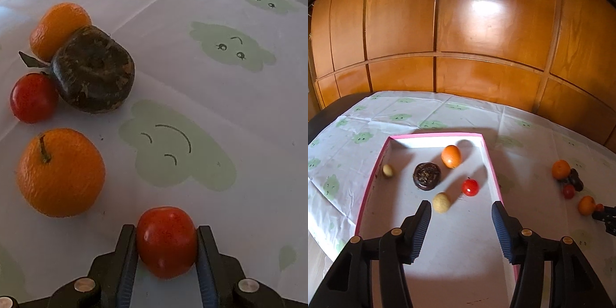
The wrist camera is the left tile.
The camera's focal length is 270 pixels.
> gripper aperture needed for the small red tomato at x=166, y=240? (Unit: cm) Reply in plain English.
For the small red tomato at x=166, y=240, the width is 2.5 centimetres.
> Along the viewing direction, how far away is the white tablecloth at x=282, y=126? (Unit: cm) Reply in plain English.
Measured from the camera, the white tablecloth at x=282, y=126 is 15.7 centimetres away.
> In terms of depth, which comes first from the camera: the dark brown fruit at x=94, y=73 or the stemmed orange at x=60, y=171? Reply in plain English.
Out of the dark brown fruit at x=94, y=73 and the stemmed orange at x=60, y=171, closest to the camera is the stemmed orange.
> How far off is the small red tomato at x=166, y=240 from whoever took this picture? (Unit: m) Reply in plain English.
The small red tomato at x=166, y=240 has a depth from the camera of 0.104 metres.
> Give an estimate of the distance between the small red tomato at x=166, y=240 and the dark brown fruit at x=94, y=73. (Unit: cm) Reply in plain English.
The 3D distance between the small red tomato at x=166, y=240 and the dark brown fruit at x=94, y=73 comes to 8.7 centimetres.
